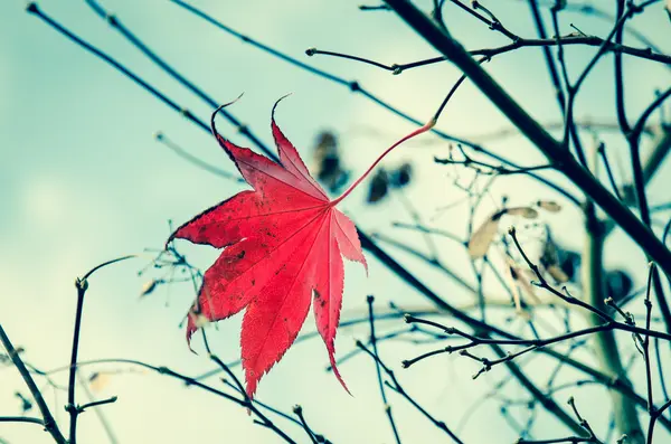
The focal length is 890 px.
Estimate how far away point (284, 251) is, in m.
0.25
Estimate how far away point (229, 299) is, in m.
0.24
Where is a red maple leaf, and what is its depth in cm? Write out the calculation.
Pixel: (275, 254)
Edge pixels: (251, 395), (275, 104)
Span in the image = sqrt((275 - 251)^2 + (395 - 104)^2) = 292 px
Physical span: about 8.0 cm
Depth = focal length * physical span / span in the image = 890 * 8.0 / 292 = 24.4 cm
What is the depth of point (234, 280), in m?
0.24
